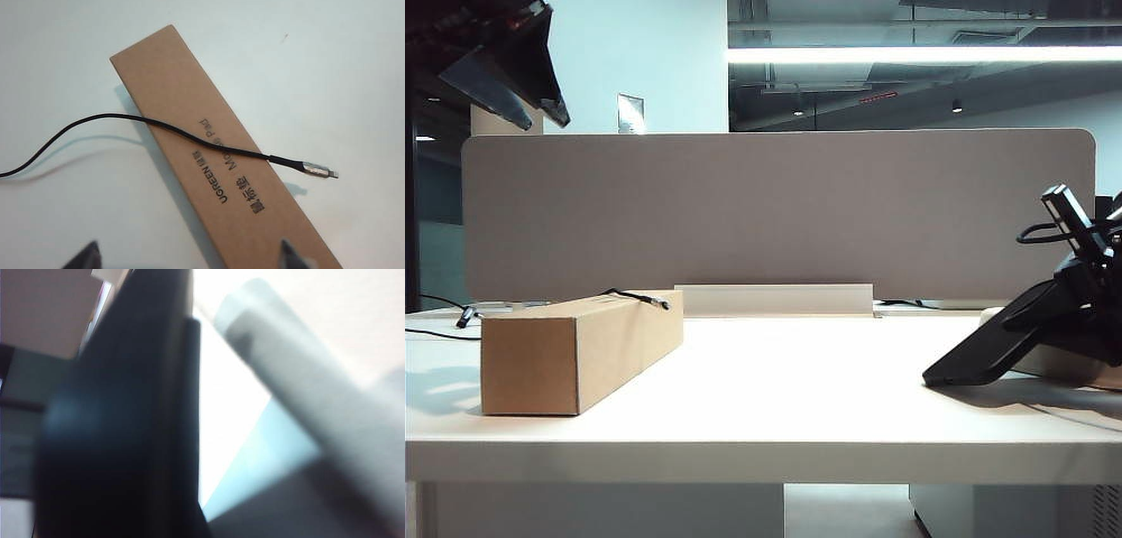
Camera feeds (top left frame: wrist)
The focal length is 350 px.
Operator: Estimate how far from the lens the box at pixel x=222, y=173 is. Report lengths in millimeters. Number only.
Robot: 266
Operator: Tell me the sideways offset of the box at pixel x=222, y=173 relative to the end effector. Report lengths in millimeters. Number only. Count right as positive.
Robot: 8
